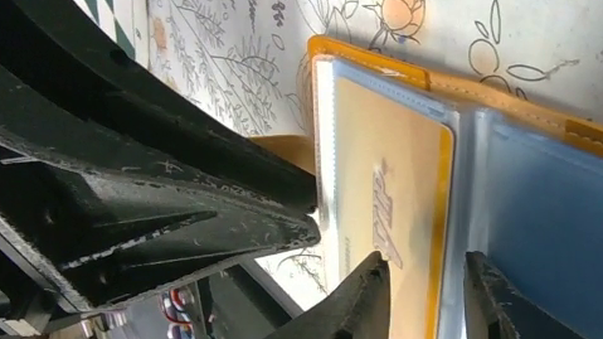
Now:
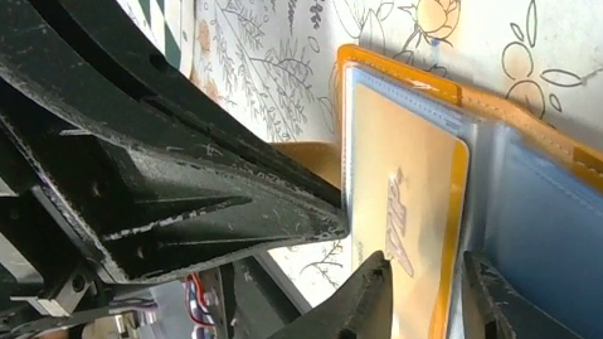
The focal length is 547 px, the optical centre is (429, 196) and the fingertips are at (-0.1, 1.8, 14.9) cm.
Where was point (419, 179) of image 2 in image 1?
[405, 168]
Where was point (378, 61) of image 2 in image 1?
[348, 51]
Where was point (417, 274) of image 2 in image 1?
[406, 264]
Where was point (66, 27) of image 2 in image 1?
[19, 29]
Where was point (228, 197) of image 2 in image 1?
[192, 213]
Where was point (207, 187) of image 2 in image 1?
[168, 204]
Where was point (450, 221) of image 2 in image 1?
[437, 212]
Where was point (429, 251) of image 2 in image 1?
[417, 241]
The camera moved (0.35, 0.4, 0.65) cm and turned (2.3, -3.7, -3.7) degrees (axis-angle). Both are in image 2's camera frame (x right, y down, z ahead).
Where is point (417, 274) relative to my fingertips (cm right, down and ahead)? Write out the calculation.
Match in image 1: (406, 264)
Lens distortion: too large to triangulate
Estimated depth ~ 16.0 cm
Right of the camera = (x - centre x) * depth / focal length = (417 - 429) * 16.0 / 547 = -0.4 cm
Down from the camera = (y - centre y) * depth / focal length = (274 - 196) * 16.0 / 547 = 2.3 cm
From the fingertips = (right, down, depth) - fingertips = (-0.4, 2.3, 16.0) - (-0.1, 1.8, 14.9) = (-0.3, 0.5, 1.1) cm
Between the fingers? maybe
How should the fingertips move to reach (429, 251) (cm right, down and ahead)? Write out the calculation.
Match in image 1: (417, 241)
Lens distortion: too large to triangulate
Estimated depth ~ 15.1 cm
Right of the camera = (x - centre x) * depth / focal length = (429 - 429) * 15.1 / 547 = 0.0 cm
Down from the camera = (y - centre y) * depth / focal length = (251 - 196) * 15.1 / 547 = 1.5 cm
From the fingertips = (right, down, depth) - fingertips = (0.0, 1.5, 15.1) - (-0.1, 1.8, 14.9) = (0.1, -0.3, 0.2) cm
Between the fingers? yes
